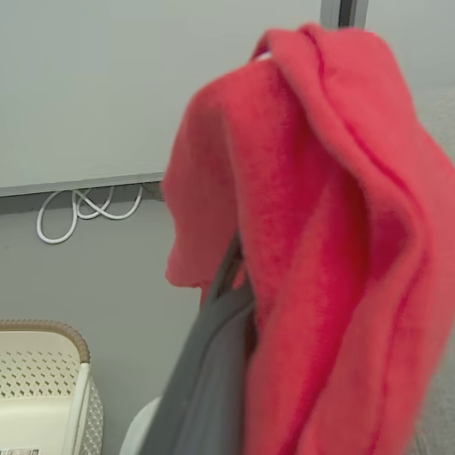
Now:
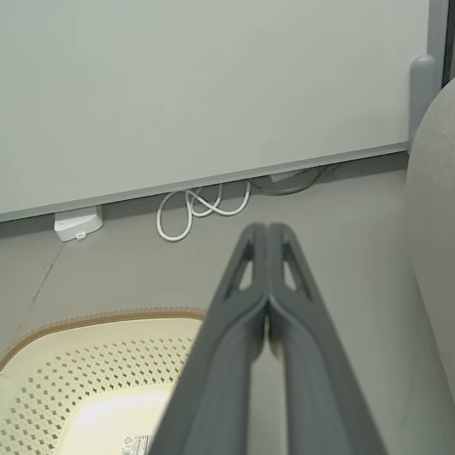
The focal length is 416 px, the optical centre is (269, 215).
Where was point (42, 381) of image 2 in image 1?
out of view
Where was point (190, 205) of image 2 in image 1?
[76, 206]
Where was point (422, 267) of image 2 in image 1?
hidden
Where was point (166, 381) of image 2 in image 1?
[26, 394]
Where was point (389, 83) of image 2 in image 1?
hidden
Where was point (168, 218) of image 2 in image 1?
[50, 218]
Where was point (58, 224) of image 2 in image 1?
out of view
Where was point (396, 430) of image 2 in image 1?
hidden
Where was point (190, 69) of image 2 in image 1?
[78, 68]
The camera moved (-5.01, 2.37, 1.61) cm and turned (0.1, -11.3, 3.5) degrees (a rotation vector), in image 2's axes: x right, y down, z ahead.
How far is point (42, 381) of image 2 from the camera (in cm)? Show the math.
Match in image 1: out of view, so can't triangulate
Estimated depth ≈ 52.7 cm
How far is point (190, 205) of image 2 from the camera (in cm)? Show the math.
Match in image 1: (76, 206)
Lens distortion: small
Without the rotation = (76, 206) rotated by (-0.1, 11.3, -3.5) degrees = (168, 216)
Disparity in x = 168 - 190 = -22 px
Pixels from centre = 168 - 269 = -101 px
Depth = (focal length · move right - pixels from centre · move ahead) / disparity = (416 · (-5.01) - (-101) · 1.61) / (-22) = (-2084.16 - (-162.61)) / (-22) = -1921.55 / (-22) = 87.3 cm
